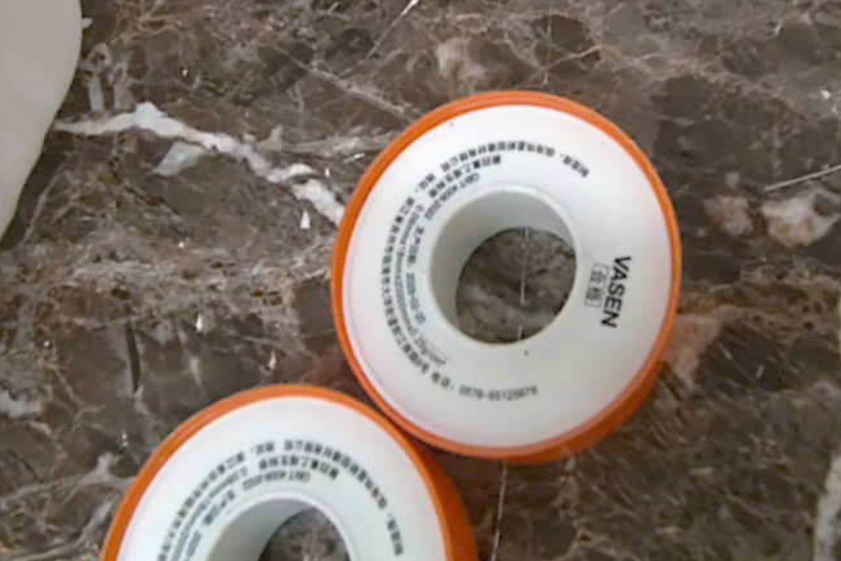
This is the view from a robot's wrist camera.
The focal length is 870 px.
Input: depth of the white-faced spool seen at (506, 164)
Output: Around 18.5 cm
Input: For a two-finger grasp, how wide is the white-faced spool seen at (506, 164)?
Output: Around 7.2 cm
